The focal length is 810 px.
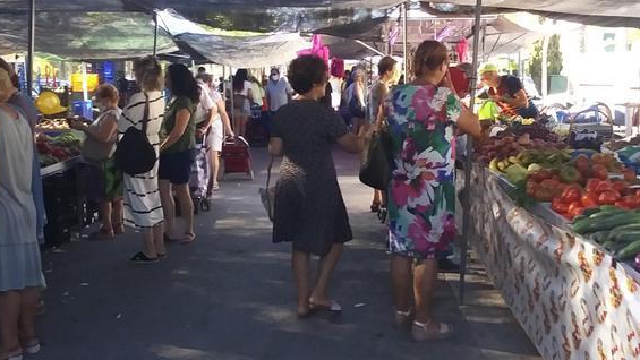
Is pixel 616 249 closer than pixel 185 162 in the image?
Yes

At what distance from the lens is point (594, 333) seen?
3787 mm

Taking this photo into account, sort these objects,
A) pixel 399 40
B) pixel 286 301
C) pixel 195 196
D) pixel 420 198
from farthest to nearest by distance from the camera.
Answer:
1. pixel 399 40
2. pixel 195 196
3. pixel 286 301
4. pixel 420 198

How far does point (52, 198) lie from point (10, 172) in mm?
3713

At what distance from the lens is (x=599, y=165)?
5.90 metres

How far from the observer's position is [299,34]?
16.8 meters

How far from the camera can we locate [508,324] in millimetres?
5850

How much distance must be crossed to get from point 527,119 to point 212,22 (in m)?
5.11

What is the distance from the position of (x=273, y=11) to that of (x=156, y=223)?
18.4 ft

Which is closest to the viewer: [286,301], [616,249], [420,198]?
[616,249]

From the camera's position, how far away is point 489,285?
274 inches

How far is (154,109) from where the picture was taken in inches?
284

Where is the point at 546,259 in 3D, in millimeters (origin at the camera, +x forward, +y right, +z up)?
(4686, 1317, -464)

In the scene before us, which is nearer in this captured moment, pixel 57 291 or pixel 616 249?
pixel 616 249

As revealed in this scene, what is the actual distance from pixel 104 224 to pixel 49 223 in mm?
801

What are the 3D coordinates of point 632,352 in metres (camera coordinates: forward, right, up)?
(3.25, 1.26, -0.70)

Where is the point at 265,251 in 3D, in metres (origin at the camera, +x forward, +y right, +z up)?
(8.07, -0.54, -0.72)

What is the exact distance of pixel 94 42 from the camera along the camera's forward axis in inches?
581

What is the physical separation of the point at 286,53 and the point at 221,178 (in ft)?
18.9

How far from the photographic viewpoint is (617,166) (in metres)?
6.04

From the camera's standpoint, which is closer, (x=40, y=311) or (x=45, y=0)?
(x=40, y=311)

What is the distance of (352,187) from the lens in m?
12.7

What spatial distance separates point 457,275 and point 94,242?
3840 mm
